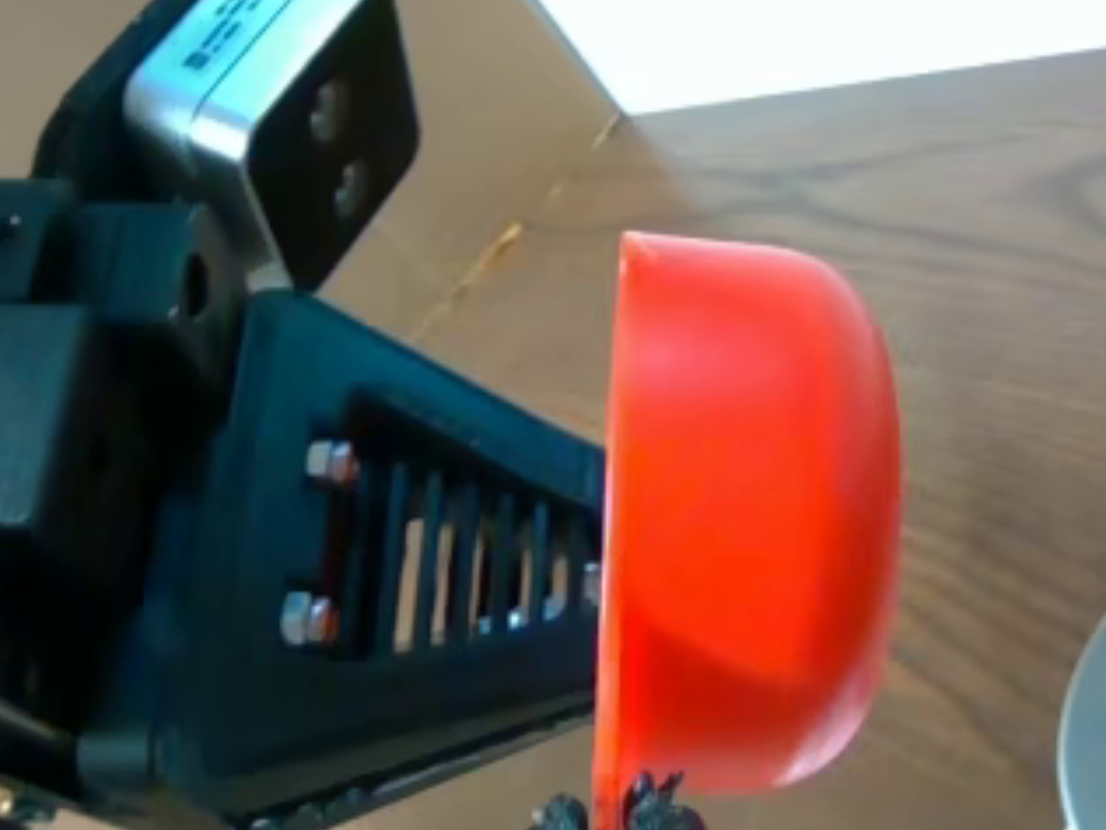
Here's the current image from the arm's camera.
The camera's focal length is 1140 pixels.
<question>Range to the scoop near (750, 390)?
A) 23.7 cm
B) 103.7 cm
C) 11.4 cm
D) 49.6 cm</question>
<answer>C)</answer>
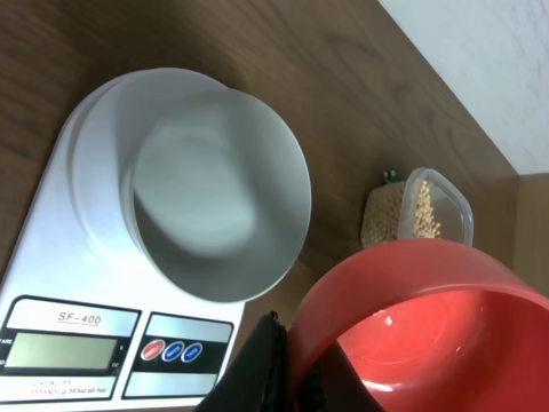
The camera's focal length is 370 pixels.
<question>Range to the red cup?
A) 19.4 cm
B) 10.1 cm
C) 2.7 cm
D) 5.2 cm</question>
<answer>B)</answer>
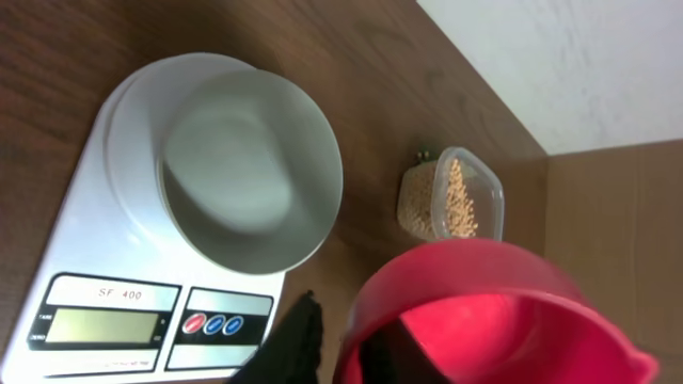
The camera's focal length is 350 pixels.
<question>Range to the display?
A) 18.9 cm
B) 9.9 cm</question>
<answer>A)</answer>
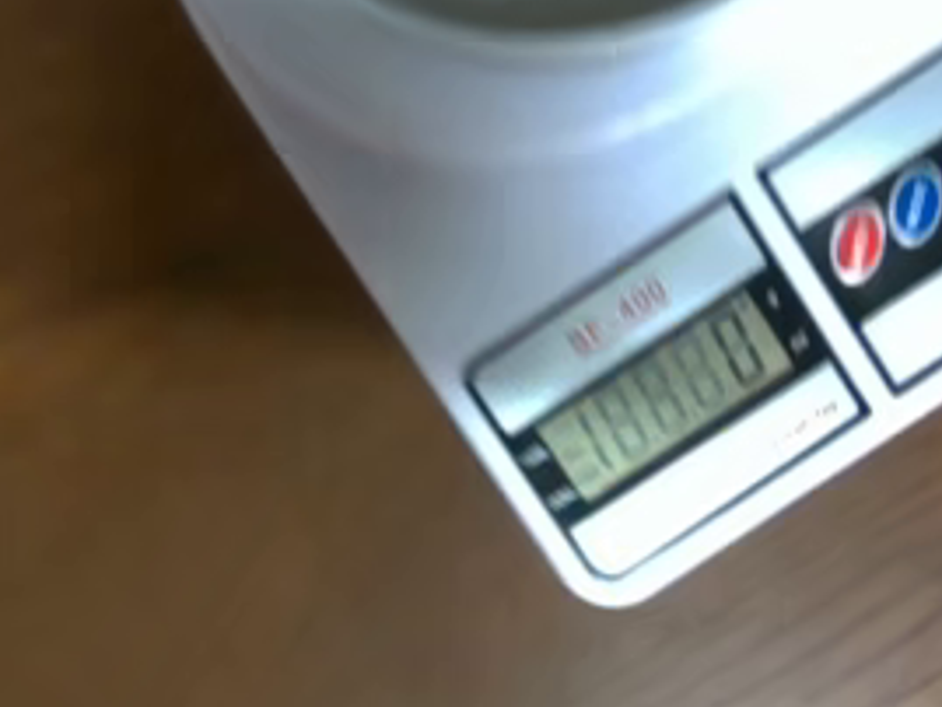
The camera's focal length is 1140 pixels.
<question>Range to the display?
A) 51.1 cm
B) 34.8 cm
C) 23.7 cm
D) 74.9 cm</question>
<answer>C)</answer>
